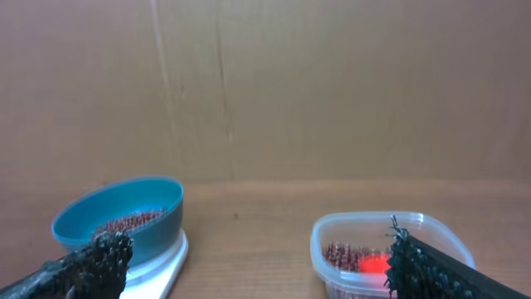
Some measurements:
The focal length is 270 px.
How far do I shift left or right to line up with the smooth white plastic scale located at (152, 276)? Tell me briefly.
Looks like 14.4 centimeters to the left.
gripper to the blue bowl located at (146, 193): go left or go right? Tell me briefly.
Left for the blue bowl.
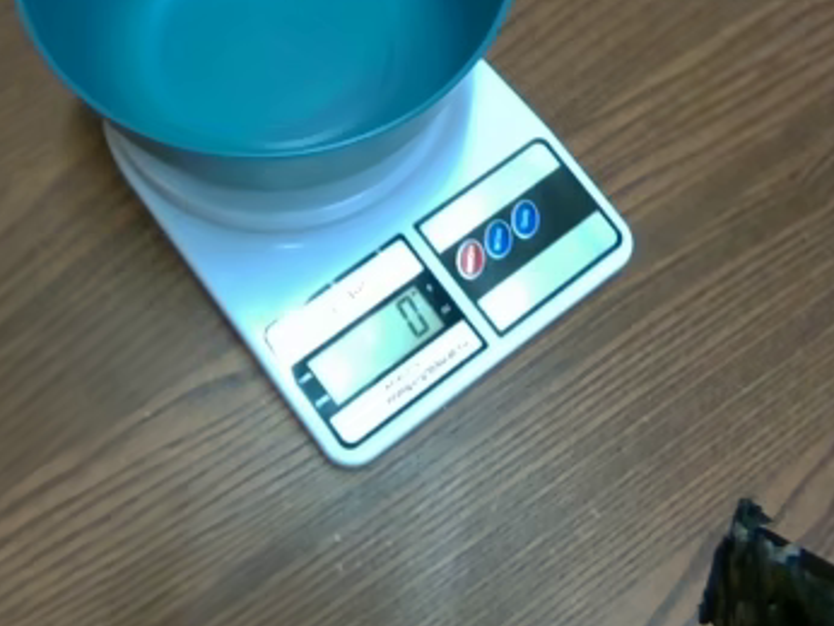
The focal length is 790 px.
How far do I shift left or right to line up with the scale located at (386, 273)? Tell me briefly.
Looks like 1.6 centimeters to the right.
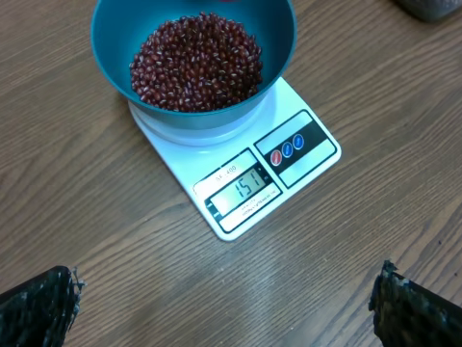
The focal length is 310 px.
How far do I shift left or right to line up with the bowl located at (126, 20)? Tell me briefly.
Looks like 9.4 centimeters to the left.
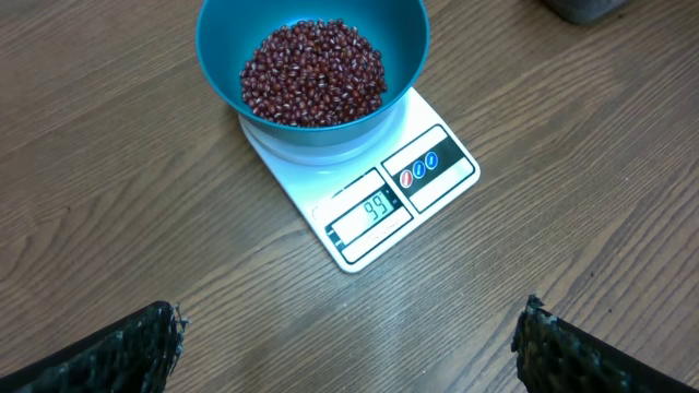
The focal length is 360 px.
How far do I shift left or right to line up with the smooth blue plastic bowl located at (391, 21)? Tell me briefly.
Looks like 3.4 centimeters to the right.
